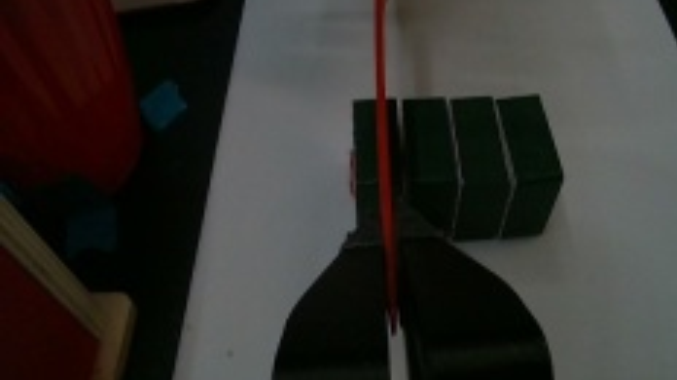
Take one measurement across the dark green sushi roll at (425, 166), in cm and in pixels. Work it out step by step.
Physical size ≈ 1.7 cm
Edges: (407, 166), (453, 166)
Size in pixels = 453 − 407 = 46 px
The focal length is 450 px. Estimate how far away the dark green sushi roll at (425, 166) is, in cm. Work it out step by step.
Depth = focal length × physical size ÷ size in pixels = 450 × 1.7 ÷ 46 = 16.6 cm
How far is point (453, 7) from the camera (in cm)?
26.2
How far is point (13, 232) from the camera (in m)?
0.13
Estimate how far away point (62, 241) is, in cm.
19.5
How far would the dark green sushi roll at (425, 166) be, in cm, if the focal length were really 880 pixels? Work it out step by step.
Depth = focal length × physical size ÷ size in pixels = 880 × 1.7 ÷ 46 = 32.5 cm
